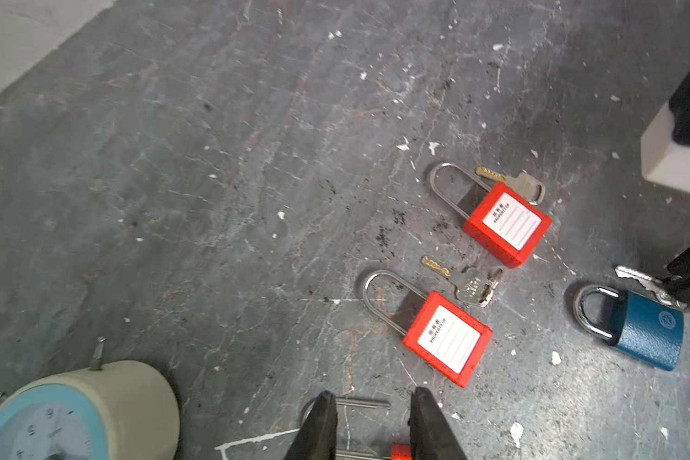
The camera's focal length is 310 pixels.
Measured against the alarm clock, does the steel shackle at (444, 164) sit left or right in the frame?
Right
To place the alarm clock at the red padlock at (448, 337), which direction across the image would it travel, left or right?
Right
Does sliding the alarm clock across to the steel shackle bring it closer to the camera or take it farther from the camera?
Farther
